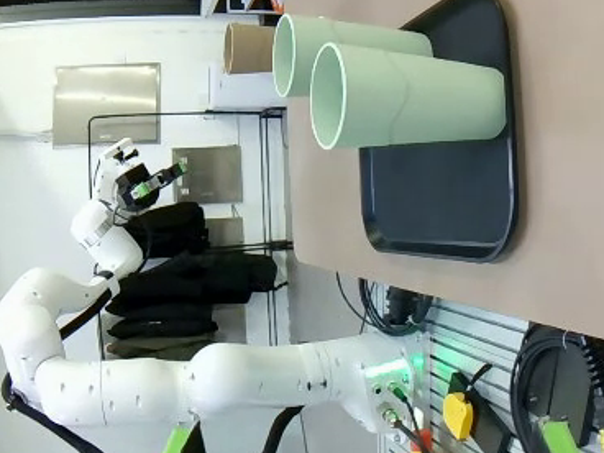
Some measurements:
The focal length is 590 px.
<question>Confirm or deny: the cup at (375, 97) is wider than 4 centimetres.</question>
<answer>Yes</answer>
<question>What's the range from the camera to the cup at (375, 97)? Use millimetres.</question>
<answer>Roughly 440 millimetres</answer>
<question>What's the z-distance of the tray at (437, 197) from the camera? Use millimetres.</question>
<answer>Roughly 634 millimetres</answer>
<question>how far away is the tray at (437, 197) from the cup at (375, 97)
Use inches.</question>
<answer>Roughly 8.5 inches</answer>
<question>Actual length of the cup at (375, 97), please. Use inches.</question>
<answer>Roughly 6.6 inches</answer>
